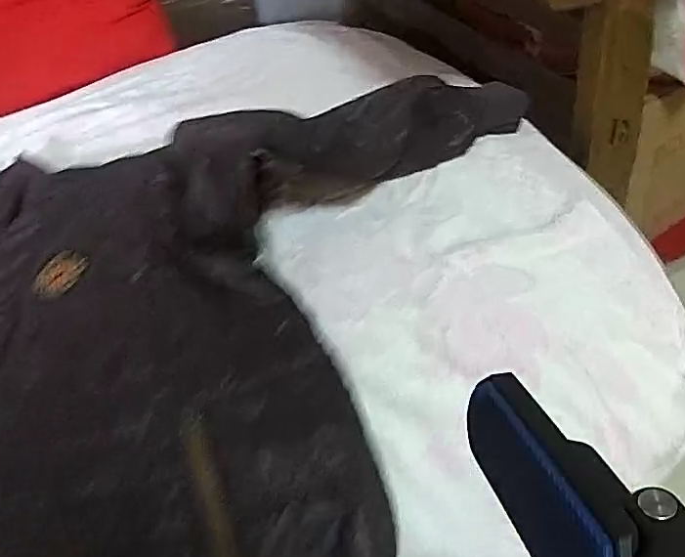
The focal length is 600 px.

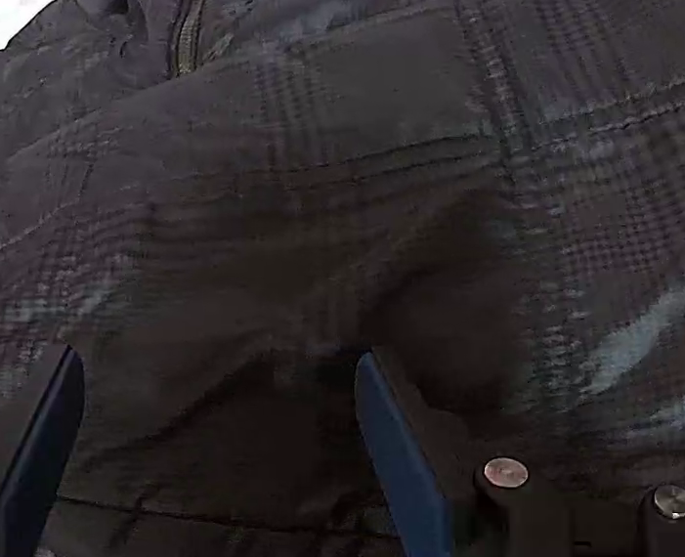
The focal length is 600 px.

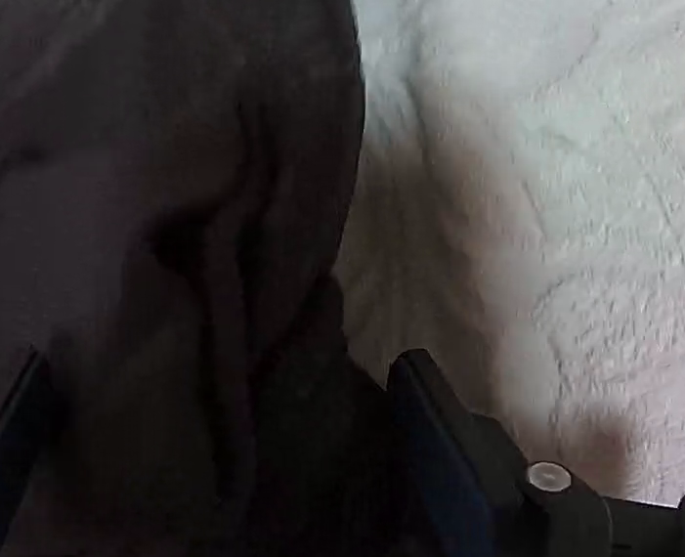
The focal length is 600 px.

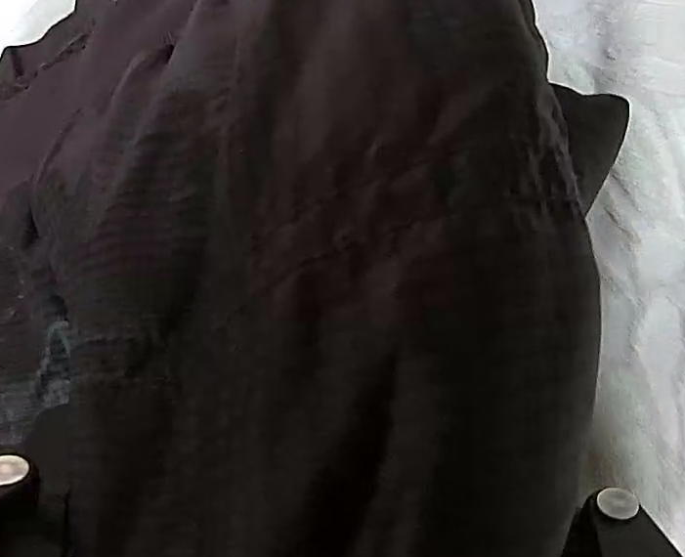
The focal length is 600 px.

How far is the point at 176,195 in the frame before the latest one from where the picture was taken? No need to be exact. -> 11cm
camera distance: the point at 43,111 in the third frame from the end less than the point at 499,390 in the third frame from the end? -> No
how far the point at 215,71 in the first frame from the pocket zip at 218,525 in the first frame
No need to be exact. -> 66cm
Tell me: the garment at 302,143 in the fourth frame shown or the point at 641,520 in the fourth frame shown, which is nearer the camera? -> The point at 641,520 in the fourth frame shown
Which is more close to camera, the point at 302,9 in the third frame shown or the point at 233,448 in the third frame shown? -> The point at 233,448 in the third frame shown
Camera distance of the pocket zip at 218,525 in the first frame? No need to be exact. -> 34cm
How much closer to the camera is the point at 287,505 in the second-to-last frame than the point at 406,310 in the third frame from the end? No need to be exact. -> 3cm
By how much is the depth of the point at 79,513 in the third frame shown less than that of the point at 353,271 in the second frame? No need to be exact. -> 4cm
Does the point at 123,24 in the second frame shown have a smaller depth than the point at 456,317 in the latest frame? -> No
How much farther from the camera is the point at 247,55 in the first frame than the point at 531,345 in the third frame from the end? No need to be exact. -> 72cm
